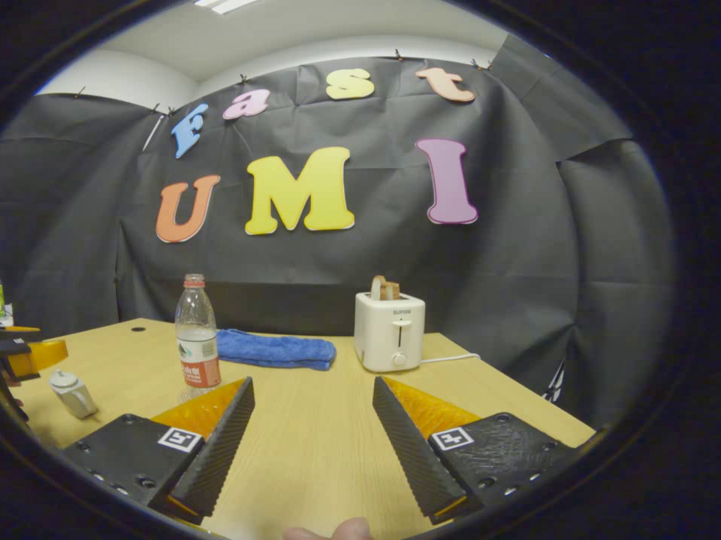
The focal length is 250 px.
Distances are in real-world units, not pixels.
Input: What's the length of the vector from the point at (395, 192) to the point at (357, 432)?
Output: Around 66.4 cm, point to point.
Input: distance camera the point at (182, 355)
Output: About 26.4 cm.
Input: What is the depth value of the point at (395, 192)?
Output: It's about 67.5 cm away.
